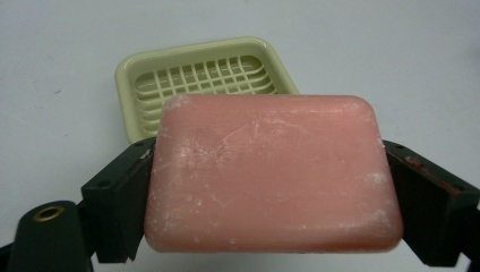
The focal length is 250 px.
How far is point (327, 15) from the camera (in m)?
0.28
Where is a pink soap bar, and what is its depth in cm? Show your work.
Location: (271, 181)
Opposite edges: (152, 173), (390, 173)
Size in the image = 390 − 152 = 238 px
Actual size ≈ 7.2 cm
Depth = focal length × actual size / size in the image = 250 × 7.2 / 238 = 7.6 cm
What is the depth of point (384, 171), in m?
0.07
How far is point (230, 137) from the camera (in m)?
0.08
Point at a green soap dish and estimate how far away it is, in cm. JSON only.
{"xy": [233, 66], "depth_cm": 20.7}
